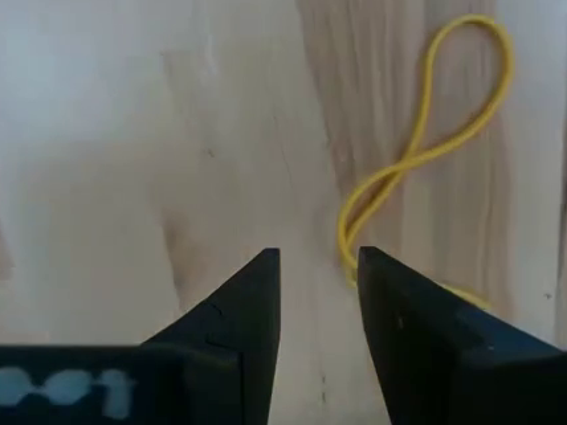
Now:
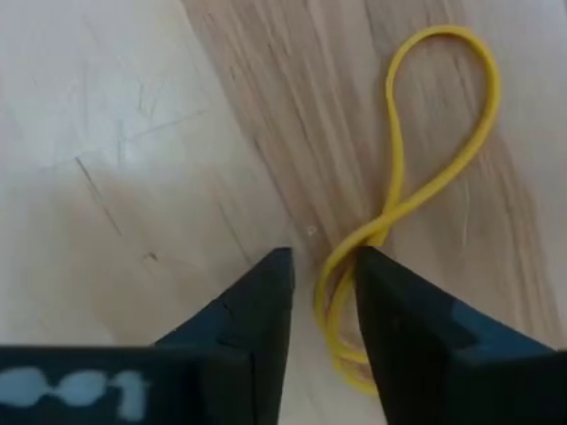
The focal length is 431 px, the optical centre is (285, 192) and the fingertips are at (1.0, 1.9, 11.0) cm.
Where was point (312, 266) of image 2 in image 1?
[338, 193]
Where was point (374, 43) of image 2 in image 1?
[425, 15]
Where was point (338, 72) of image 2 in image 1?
[393, 32]
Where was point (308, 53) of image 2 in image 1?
[373, 12]
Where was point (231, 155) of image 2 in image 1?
[294, 80]
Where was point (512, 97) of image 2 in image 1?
[514, 85]
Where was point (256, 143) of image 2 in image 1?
[316, 76]
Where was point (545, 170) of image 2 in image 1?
[523, 150]
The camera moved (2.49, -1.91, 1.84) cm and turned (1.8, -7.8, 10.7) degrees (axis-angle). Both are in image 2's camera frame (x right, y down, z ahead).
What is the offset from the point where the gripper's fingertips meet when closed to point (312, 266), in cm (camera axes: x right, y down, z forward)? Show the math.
In image 1: (338, 193)
Lens distortion: small
With the camera's turn undone = (338, 193) rotated by (-1.8, 7.8, -10.7) degrees = (399, 191)
Parallax in x = 399 - 312 = 87 px
Pixels from centre = 399 - 285 = 114 px
Depth = (focal length × move right - pixels from centre × move ahead) / parallax = (431 × 2.49 - 114 × 1.84) / 87 = (1073.19 - 209.76) / 87 = 863.43 / 87 = 9.9 cm
Right of the camera = (x - centre x) × depth / focal length = (312 - 285) × 9.9 / 431 = 0.6 cm
Down from the camera = (y - centre y) × depth / focal length = (266 - 192) × 9.9 / 431 = 1.7 cm
Offset = (right, down, depth) - fingertips = (0.6, 1.7, 9.9) - (1.0, 1.9, 11.0) = (-0.4, -0.2, -1.1) cm
Would the fingertips close on that exact spot? yes
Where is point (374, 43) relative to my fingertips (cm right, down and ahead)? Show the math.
In image 1: (425, 15)
Lens distortion: small
With the camera's turn undone = (425, 15) rotated by (-1.8, 7.8, -10.7) degrees = (454, -7)
Parallax in x = 454 - 374 = 80 px
Pixels from centre = 454 - 285 = 169 px
Depth = (focal length × move right - pixels from centre × move ahead) / parallax = (431 × 2.49 - 169 × 1.84) / 80 = (1073.19 - 310.96) / 80 = 762.23 / 80 = 9.5 cm
Right of the camera = (x - centre x) × depth / focal length = (374 - 285) × 9.5 / 431 = 2.0 cm
Down from the camera = (y - centre y) × depth / focal length = (43 - 192) × 9.5 / 431 = -3.3 cm
Offset = (right, down, depth) - fingertips = (2.0, -3.3, 9.5) - (1.0, 1.9, 11.0) = (1.0, -5.2, -1.5) cm
Would the fingertips close on that exact spot? no
